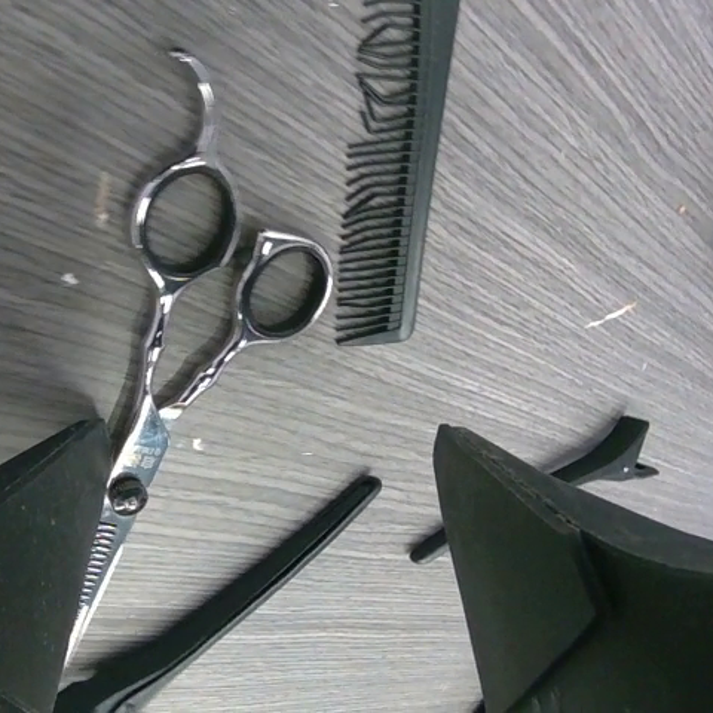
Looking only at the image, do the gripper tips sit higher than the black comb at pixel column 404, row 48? No.
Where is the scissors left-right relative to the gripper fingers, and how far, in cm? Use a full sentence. Seen from the wrist camera, the scissors are offset from the fingertips by 3.2 cm to the left.
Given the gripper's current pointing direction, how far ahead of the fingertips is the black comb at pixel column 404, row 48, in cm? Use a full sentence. Along the tool axis, the black comb sits beyond the tool tip by 6.6 cm.
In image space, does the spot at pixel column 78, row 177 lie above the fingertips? Yes.
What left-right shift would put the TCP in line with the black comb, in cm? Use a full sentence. The off-center distance of the black comb from the gripper centerline is 3.2 cm to the right.
